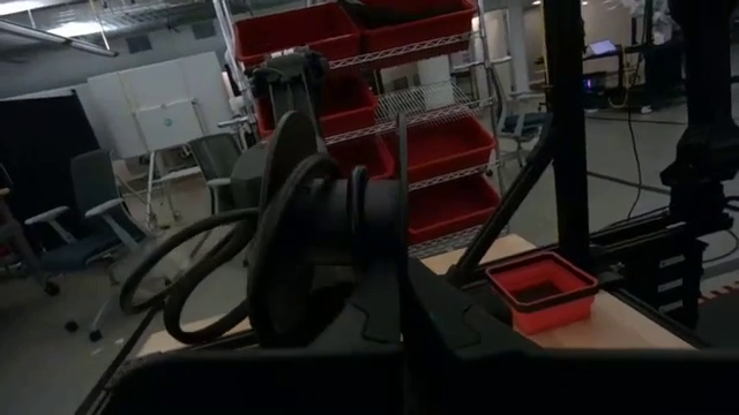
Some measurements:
Query: what depth is the spot at (222, 106) at
(A) 1.3 m
(B) 2.3 m
(C) 4.0 m
Result: C
Query: How far into the scene is the spot at (291, 69), counting from the camera?
(A) 0.1 m
(B) 0.2 m
(C) 0.4 m
Result: C
Query: Which is the more distant of the spot at (385, 212) and the spot at (506, 197)?
(A) the spot at (506, 197)
(B) the spot at (385, 212)
Result: A
Query: What distance separates the spot at (156, 181) from the camera?
(A) 1.2 m
(B) 0.7 m
(C) 4.3 m
(D) 2.3 m
Result: C
Query: Could you work out the distance between the spot at (385, 212) and the spot at (291, 69)?
(A) 0.2 m
(B) 0.3 m
(C) 0.7 m
(D) 0.1 m
Result: B
Query: Check which of the spot at (368, 53) and the spot at (82, 262) is farther from the camera.
(A) the spot at (368, 53)
(B) the spot at (82, 262)
Result: B
